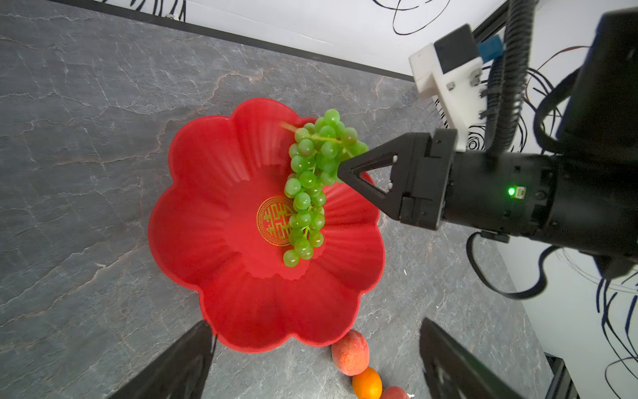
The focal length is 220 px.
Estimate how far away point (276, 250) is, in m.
0.266
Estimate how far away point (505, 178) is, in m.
0.149
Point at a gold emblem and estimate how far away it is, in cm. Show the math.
Location: (274, 221)
Edges: (270, 243), (278, 196)
Span in pixels = √((278 - 270)² + (243 - 196)²) = 48 px
True span ≈ 5.7 cm
Depth = focal length · true span / span in pixels = 220 · 5.7 / 48 = 26.1 cm
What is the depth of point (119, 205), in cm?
20.8
